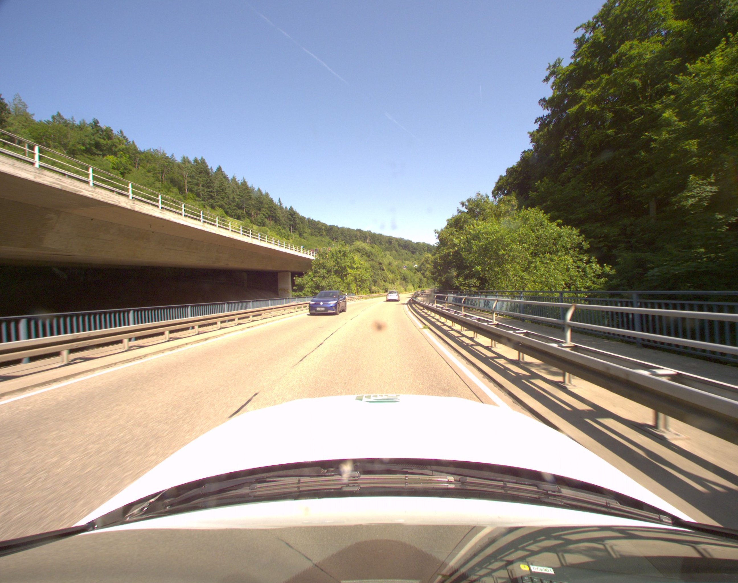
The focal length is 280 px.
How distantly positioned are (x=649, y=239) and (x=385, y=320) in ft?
100

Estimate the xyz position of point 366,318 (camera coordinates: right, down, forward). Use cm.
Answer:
(-43, 151, 1463)

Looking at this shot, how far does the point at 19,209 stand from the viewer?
14.8 meters

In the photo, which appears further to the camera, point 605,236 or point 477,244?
point 605,236

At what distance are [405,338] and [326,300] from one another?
415 inches

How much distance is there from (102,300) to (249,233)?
24743 mm

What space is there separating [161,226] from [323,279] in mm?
17505

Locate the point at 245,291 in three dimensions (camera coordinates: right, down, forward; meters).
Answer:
(-24.17, 0.21, 51.88)

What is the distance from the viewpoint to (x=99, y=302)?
3815cm

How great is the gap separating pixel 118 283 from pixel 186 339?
49.0m

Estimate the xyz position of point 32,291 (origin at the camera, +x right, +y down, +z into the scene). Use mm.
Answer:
(-49109, 309, 39719)

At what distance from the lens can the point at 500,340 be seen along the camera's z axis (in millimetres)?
5467

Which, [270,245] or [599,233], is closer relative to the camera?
[599,233]

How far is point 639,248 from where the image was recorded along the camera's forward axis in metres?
28.1

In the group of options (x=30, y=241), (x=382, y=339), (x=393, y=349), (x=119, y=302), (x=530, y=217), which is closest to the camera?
(x=393, y=349)

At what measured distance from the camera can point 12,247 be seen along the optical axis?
51.5ft

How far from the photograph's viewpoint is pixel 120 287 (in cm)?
4209

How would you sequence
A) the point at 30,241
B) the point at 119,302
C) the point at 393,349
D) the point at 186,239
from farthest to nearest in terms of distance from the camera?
the point at 119,302, the point at 186,239, the point at 30,241, the point at 393,349

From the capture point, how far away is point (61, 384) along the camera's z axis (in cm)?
460

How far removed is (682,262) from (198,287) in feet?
178

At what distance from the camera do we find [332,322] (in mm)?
13193

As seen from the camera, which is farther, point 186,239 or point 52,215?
point 186,239

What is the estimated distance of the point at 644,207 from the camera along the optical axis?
36494 mm
